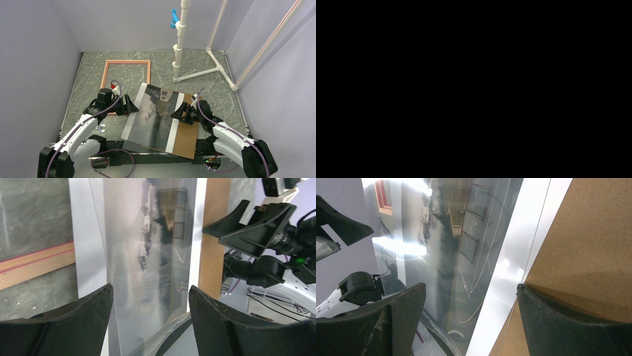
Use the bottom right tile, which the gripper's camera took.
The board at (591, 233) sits 9.9 centimetres from the gripper's fingertips.
